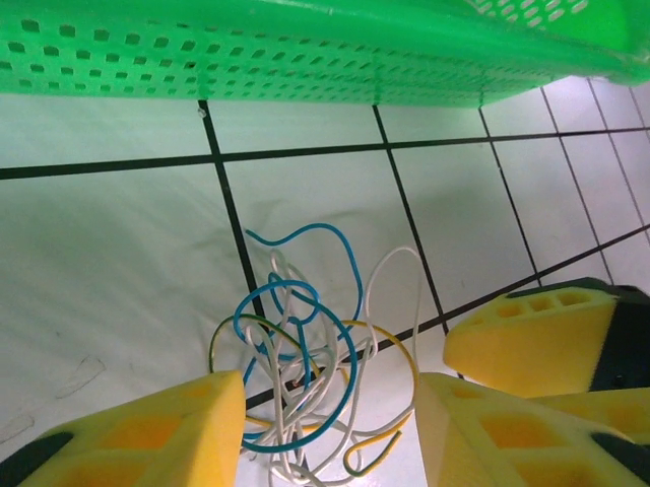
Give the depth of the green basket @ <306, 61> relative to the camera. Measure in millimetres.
Roughly 141 millimetres.
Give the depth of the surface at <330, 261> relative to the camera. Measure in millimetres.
Roughly 188 millimetres.
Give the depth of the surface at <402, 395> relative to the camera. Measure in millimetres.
Roughly 192 millimetres.
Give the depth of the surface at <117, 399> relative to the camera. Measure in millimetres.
Roughly 132 millimetres.
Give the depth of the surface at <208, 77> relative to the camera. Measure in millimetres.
Roughly 143 millimetres.
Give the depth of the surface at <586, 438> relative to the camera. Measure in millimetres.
Roughly 63 millimetres.
